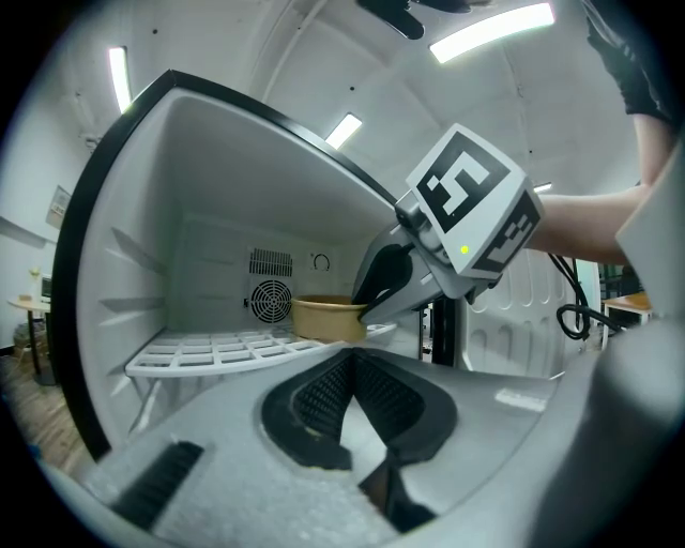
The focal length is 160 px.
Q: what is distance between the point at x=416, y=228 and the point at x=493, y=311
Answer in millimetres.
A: 260 millimeters.
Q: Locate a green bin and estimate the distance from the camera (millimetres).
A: Not in view.
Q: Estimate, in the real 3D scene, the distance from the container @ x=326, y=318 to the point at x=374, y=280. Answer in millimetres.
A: 69 millimeters.
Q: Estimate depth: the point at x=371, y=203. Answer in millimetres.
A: 227 millimeters.
